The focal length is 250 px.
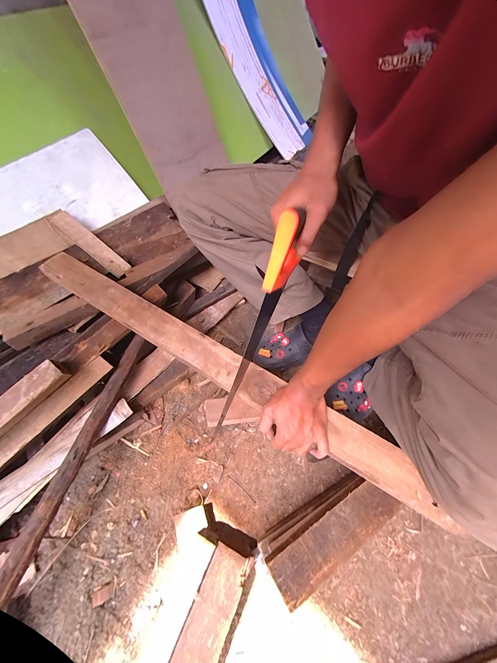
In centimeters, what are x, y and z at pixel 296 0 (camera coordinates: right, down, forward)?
(24.1, -167.9, 129.1)

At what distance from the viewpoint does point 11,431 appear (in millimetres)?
463

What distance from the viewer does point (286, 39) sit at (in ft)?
4.372

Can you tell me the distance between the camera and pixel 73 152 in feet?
2.247

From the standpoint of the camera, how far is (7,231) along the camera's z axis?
0.603 meters

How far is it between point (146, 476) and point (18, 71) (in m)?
1.003

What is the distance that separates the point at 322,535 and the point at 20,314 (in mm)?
745

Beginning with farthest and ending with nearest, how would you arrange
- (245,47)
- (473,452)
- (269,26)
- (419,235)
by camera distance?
(269,26), (245,47), (473,452), (419,235)

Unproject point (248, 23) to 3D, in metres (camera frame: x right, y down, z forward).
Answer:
(0.001, -1.287, 1.064)

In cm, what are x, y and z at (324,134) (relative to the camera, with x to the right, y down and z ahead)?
(9.5, -24.5, 31.6)

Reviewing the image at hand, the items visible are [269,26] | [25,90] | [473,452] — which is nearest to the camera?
[473,452]

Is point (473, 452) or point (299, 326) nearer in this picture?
point (473, 452)

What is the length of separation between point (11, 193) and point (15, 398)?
1.673 ft

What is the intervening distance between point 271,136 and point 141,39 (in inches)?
25.09

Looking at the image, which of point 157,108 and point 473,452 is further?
point 157,108

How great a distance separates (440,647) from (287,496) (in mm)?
311

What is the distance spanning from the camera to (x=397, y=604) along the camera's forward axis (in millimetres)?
449

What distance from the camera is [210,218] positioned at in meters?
0.490

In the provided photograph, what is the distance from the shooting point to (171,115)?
777mm

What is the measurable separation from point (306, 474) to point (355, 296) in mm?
468

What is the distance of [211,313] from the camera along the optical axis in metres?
0.747

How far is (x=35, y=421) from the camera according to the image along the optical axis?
1.576 ft

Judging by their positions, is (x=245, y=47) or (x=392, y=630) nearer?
(x=392, y=630)
